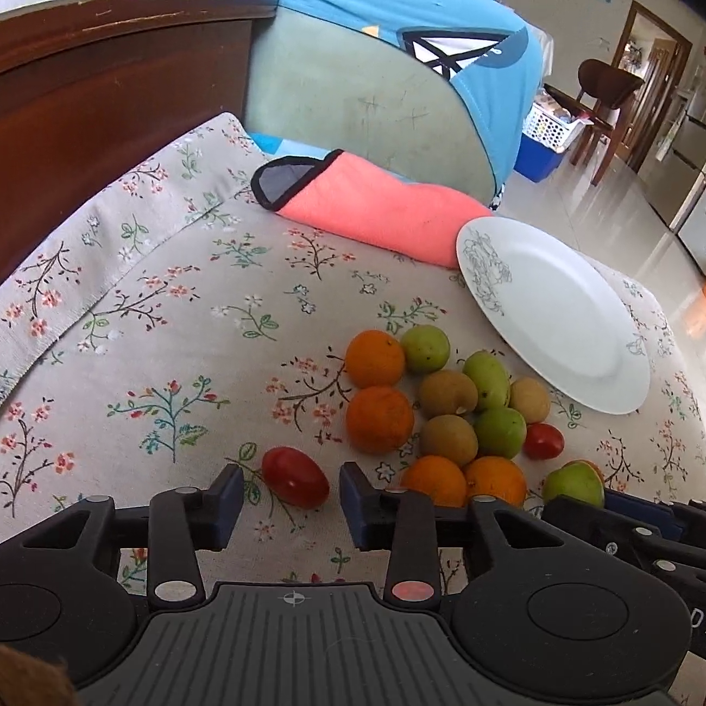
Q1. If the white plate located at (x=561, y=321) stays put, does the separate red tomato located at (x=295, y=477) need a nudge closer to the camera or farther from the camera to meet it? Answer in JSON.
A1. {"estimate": "farther"}

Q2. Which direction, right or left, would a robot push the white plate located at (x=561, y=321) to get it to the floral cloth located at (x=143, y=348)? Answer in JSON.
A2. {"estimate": "left"}

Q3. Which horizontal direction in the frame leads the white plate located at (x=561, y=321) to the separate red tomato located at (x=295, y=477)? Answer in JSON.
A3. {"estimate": "left"}

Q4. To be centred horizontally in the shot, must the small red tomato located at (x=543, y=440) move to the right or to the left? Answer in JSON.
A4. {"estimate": "left"}

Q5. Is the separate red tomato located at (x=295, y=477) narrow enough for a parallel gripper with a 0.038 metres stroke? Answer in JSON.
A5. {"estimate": true}

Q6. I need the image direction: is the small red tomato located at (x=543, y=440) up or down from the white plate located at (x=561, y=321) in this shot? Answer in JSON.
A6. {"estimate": "down"}

